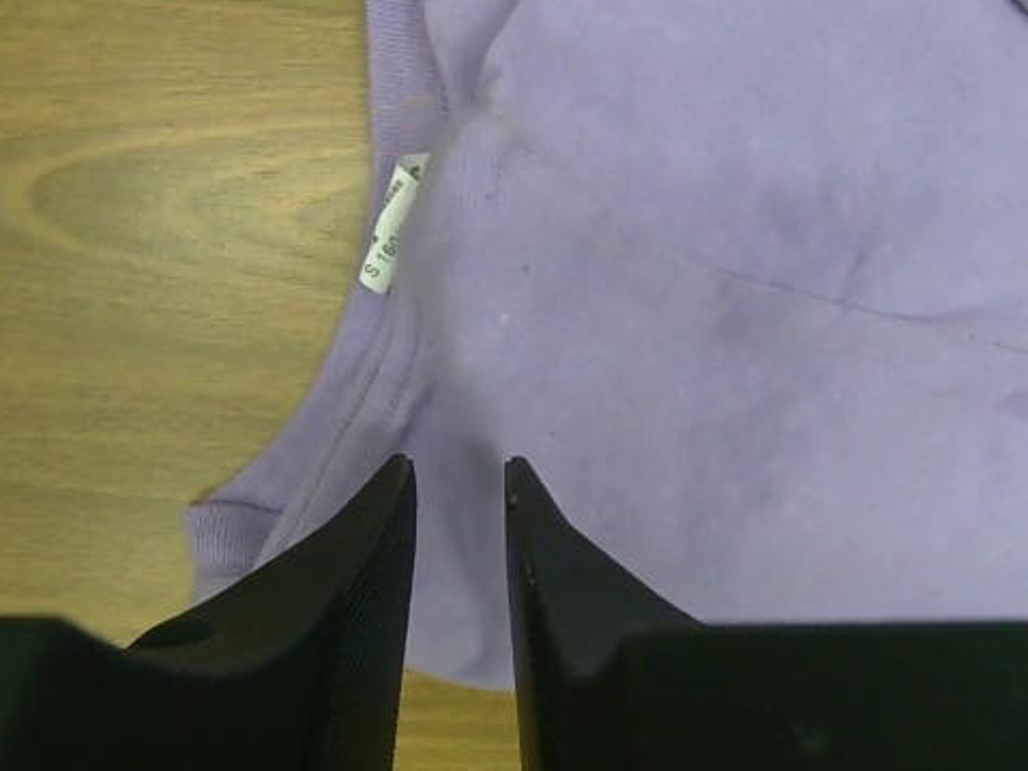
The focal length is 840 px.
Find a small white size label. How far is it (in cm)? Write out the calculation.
Pixel: (393, 224)
Endpoints: (371, 293), (412, 155)
Span in the image = sqrt((412 - 371)^2 + (293 - 155)^2) = 144 px
Actual span: about 3.0 cm
Distance from the camera = focal length * actual span / span in the image = 840 * 3.0 / 144 = 17.5 cm
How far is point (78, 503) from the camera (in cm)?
18.7
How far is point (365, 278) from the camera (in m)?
0.178
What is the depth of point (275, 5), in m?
0.173
